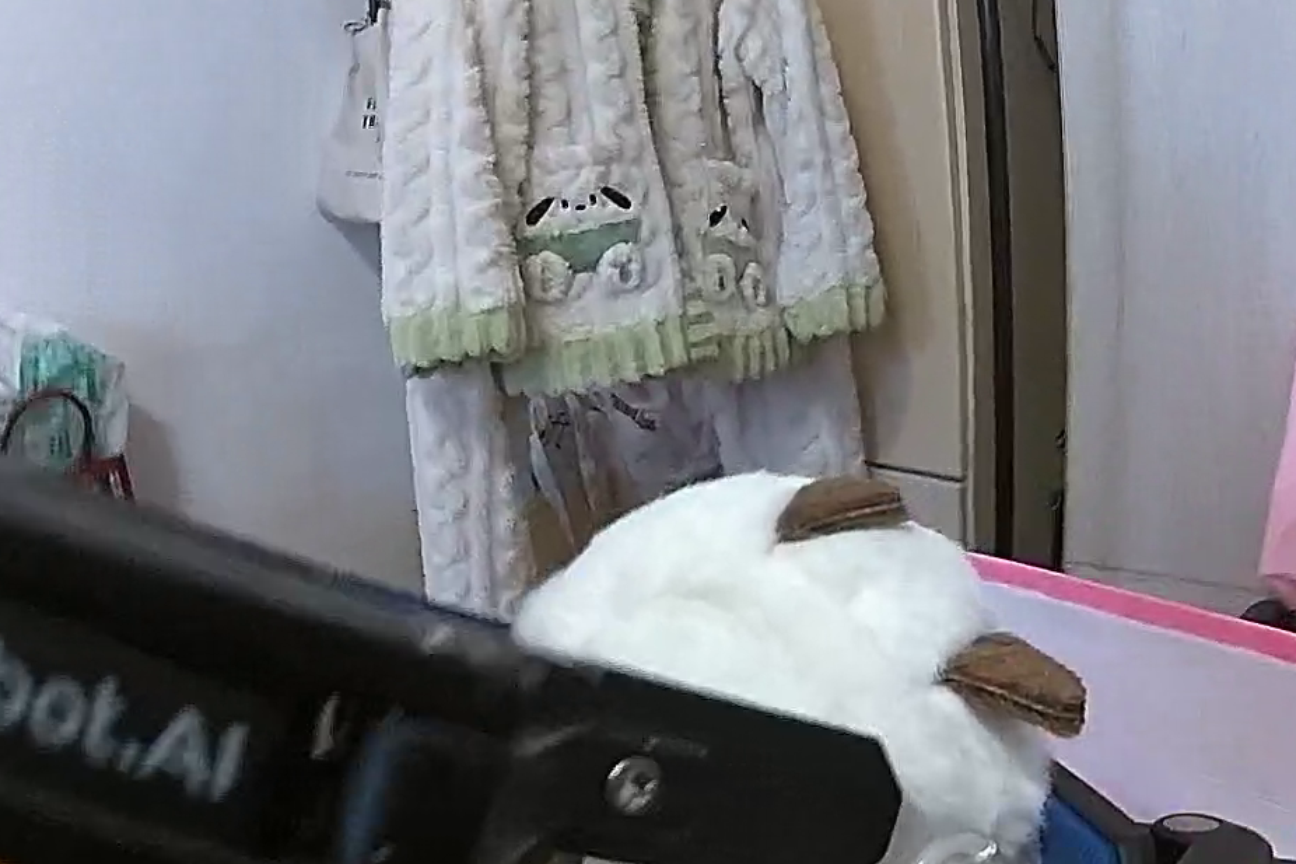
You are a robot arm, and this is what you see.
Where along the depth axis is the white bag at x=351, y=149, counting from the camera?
130.9 cm
